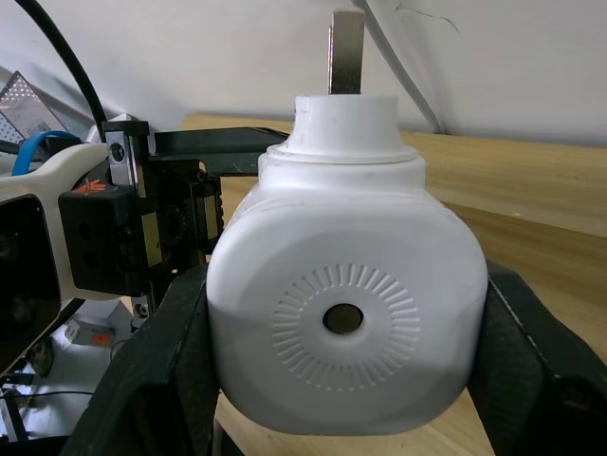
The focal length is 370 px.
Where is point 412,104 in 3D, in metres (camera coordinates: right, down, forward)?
(0.082, -0.095, 0.284)

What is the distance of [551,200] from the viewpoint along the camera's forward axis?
231 mm

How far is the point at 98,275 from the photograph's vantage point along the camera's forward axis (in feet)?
0.417

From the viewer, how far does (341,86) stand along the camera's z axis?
0.080m

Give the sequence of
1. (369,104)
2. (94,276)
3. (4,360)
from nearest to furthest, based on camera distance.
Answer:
(369,104) → (4,360) → (94,276)

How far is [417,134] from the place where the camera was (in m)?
0.310

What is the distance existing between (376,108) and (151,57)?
463 mm

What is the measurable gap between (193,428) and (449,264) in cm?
5.5

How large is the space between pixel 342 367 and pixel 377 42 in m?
0.219

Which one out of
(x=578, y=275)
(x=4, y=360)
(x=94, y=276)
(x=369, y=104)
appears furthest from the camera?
(x=578, y=275)

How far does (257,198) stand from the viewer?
0.078 m

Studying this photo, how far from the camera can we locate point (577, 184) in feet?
0.742

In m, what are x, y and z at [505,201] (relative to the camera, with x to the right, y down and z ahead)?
(0.134, -0.017, 0.247)

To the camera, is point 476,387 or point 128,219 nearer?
point 476,387

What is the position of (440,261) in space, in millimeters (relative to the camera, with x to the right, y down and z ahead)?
(26, 6, 70)

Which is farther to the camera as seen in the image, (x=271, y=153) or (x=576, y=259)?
(x=576, y=259)

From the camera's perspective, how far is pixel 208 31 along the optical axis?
0.321m

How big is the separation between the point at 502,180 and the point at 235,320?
24.0 cm

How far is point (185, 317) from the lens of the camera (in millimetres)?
69

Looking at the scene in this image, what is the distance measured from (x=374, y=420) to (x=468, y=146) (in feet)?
0.819

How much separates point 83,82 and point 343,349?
16.9cm

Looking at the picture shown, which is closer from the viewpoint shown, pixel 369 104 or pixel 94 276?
pixel 369 104

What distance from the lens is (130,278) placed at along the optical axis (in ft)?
0.411
